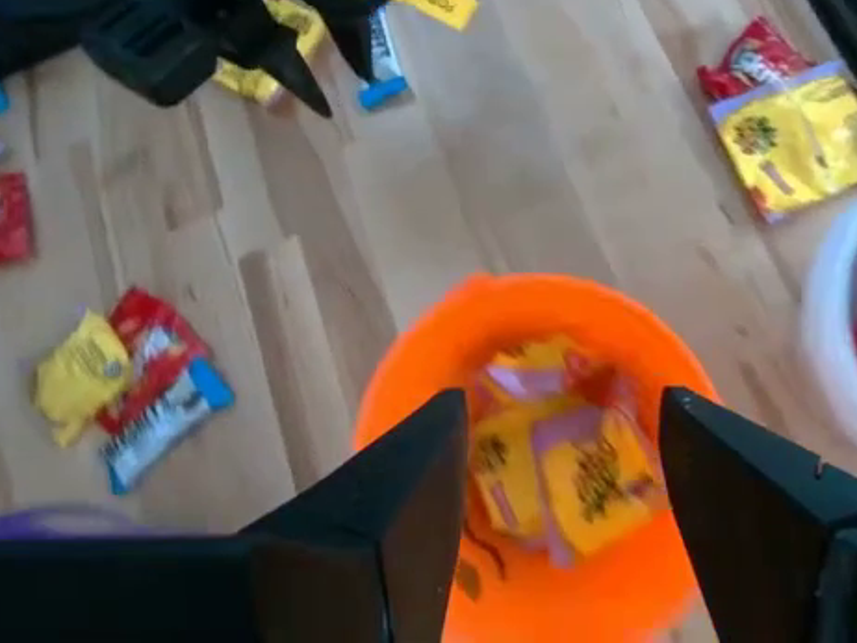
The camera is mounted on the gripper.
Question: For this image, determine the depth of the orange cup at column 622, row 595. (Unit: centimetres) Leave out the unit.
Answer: 24.1

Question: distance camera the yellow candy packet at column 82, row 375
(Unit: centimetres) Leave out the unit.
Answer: 36.1

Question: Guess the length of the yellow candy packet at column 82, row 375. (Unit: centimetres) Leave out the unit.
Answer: 6.4

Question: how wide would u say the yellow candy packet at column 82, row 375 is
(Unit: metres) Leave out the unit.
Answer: 0.045

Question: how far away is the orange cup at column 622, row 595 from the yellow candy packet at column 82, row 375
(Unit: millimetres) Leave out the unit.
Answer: 336

